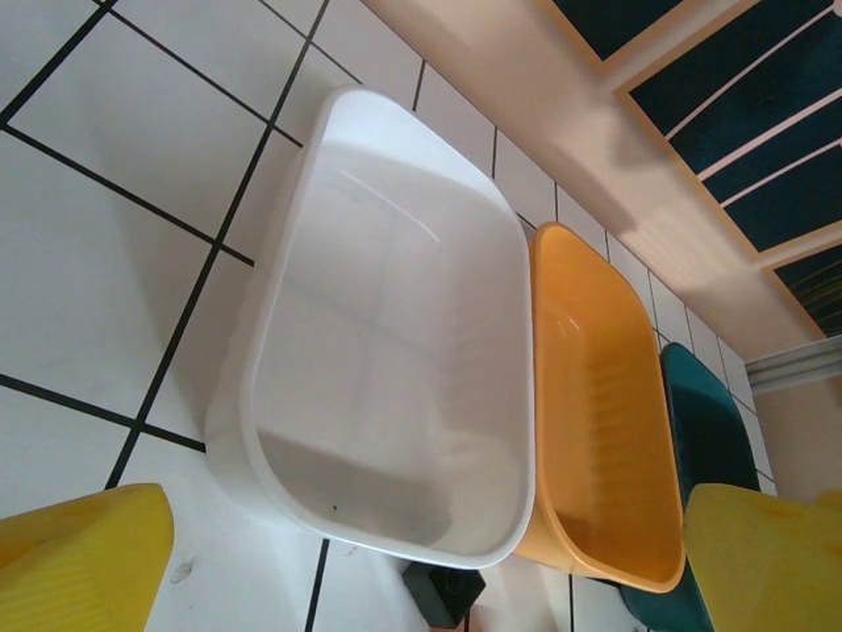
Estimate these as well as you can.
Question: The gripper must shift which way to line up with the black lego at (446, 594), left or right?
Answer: Right!

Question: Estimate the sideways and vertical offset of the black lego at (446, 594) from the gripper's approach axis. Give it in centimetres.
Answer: Go 1.2 centimetres right and 16.5 centimetres down.

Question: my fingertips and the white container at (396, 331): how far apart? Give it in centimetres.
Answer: My estimate: 23.7 centimetres.

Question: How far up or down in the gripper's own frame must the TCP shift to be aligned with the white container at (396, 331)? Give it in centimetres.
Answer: Go 8.0 centimetres down.

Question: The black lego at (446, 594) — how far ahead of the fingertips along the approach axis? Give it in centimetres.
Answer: That'd be 10.1 centimetres.

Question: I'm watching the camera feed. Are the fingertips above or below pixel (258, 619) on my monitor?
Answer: The fingertips appear above pixel (258, 619) in the shot.

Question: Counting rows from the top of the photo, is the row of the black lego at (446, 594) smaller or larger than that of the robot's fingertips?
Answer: The row number is larger for the black lego at (446, 594).

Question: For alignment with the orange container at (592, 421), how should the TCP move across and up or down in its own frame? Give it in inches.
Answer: You'd move 5.7 inches right and 7.9 inches down.

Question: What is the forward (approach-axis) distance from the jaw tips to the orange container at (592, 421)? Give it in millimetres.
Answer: Something like 287 millimetres.

